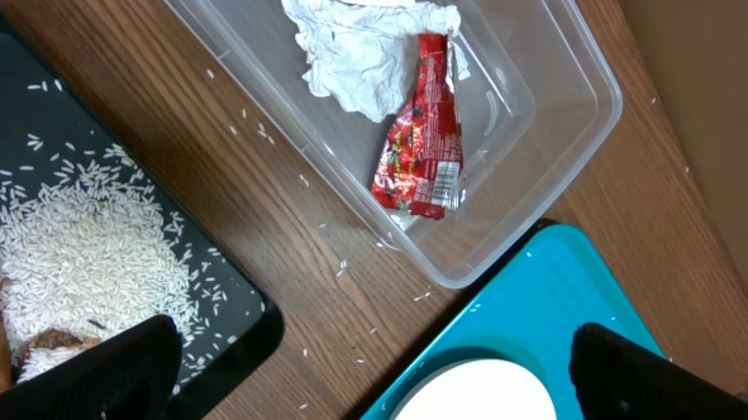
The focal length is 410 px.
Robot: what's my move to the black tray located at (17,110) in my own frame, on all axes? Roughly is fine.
22 cm to the left, 1 cm up, 17 cm forward
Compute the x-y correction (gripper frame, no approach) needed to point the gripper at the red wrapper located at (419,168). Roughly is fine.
3 cm to the right, 5 cm down
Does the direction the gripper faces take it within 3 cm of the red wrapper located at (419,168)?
no
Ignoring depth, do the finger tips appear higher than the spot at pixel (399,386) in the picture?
yes
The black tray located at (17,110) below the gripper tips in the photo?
no
